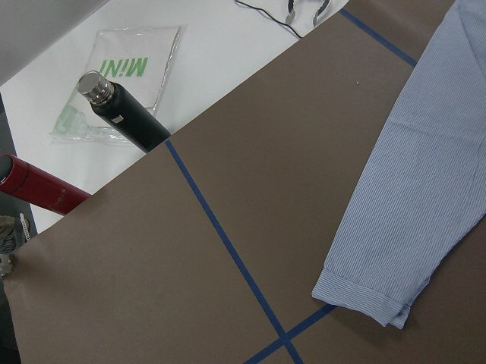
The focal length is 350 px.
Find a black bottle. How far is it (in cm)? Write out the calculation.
Pixel: (114, 104)
Opposite edges: (109, 123), (133, 98)
Apparent size = √((133 - 109)² + (123 - 98)²) = 35 px
Real size ≈ 6.6 cm
Depth = focal length · real size / apparent size = 350 · 6.6 / 35 = 66.0 cm
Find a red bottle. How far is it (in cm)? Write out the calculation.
Pixel: (26, 182)
Opposite edges: (31, 202), (46, 173)
Apparent size = √((46 - 31)² + (202 - 173)²) = 33 px
Real size ≈ 6.0 cm
Depth = focal length · real size / apparent size = 350 · 6.0 / 33 = 63.6 cm
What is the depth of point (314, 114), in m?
0.58
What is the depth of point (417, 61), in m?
0.56
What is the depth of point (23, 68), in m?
1.08
